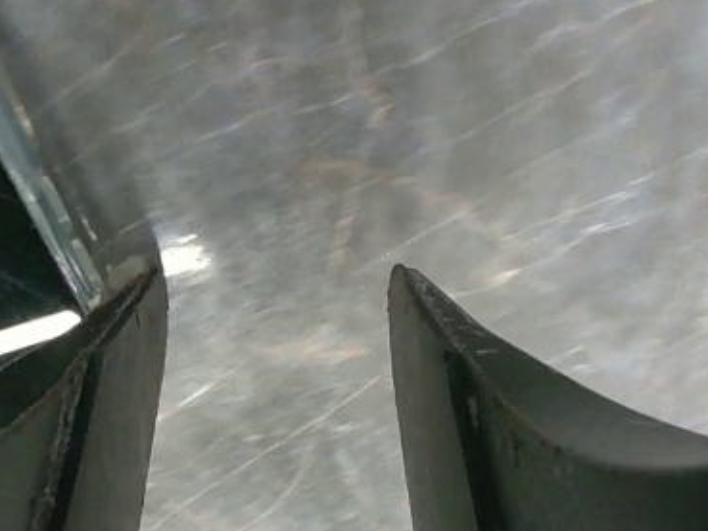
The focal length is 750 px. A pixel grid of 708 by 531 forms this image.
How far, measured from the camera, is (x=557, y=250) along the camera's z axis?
17.7cm

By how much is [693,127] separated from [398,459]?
11.5cm

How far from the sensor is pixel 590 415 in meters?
0.084

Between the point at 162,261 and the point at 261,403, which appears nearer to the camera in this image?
the point at 162,261

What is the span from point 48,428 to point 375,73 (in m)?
0.082

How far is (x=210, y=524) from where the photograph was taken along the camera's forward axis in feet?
0.694

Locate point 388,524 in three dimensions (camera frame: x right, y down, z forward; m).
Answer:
(0.010, 0.079, 0.239)

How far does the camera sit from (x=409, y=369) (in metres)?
0.128

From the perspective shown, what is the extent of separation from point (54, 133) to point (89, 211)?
17 millimetres

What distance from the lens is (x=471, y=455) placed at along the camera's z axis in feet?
0.287

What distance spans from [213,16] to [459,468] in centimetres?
7.6

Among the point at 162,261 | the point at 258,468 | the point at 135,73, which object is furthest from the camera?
the point at 258,468

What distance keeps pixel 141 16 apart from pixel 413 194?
66 mm

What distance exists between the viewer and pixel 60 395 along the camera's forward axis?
3.37 inches

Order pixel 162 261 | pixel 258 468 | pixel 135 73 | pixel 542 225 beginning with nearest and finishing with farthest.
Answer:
1. pixel 135 73
2. pixel 162 261
3. pixel 542 225
4. pixel 258 468

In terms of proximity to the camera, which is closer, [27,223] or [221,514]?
[27,223]

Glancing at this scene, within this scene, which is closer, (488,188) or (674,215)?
(488,188)

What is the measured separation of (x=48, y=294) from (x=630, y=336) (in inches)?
5.85

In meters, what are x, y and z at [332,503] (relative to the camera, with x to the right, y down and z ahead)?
(-0.007, 0.067, 0.222)

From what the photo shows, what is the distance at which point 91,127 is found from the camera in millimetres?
122

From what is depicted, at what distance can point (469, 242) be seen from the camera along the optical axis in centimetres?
16.7

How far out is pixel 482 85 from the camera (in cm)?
14.0

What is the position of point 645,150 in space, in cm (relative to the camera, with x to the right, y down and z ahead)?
(6.2, -2.5, 16.4)
